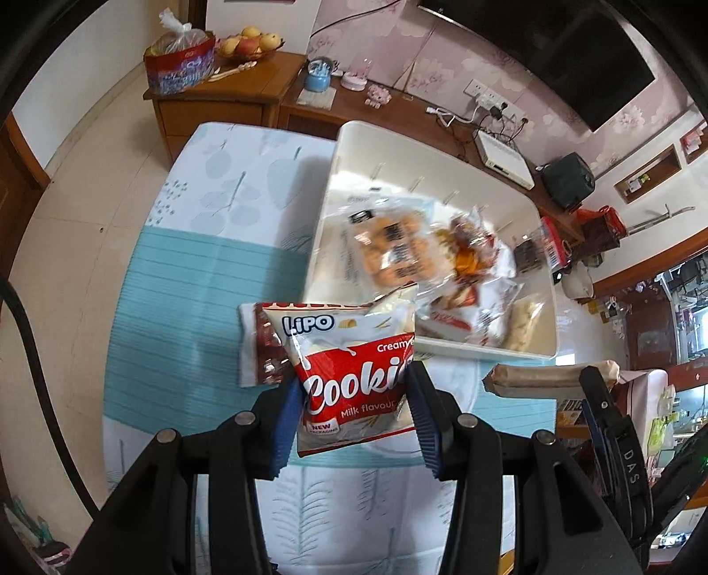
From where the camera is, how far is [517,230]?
37.1 centimetres

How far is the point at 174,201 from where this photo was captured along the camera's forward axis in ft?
0.850

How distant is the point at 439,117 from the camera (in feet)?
3.288

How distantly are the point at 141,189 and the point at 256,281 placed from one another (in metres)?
1.137

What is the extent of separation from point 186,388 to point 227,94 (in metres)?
0.807

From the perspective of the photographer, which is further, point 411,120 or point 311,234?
point 411,120

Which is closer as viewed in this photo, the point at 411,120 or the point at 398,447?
the point at 398,447

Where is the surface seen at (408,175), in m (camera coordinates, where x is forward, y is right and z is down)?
(0.334, 0.076, -0.168)

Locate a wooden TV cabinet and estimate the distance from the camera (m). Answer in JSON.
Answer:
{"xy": [275, 84], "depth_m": 0.615}

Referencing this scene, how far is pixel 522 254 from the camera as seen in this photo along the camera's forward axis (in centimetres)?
35.4

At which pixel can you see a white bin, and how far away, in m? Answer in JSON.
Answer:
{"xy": [443, 159], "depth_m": 0.297}

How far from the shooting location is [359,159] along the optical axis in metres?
0.314

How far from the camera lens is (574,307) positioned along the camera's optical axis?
5.250ft

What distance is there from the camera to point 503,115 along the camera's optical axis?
3.232 feet

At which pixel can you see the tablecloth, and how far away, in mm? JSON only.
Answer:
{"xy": [190, 274], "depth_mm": 246}

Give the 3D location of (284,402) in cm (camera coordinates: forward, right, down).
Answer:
(8.6, -2.3, 3.4)

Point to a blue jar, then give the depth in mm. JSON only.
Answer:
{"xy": [319, 80], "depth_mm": 767}

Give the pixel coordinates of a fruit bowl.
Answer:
[252,44]

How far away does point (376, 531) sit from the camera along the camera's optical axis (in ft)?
0.705

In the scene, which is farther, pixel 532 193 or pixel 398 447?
pixel 532 193

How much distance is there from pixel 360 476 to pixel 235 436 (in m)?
0.219

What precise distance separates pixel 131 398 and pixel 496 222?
54.3 centimetres
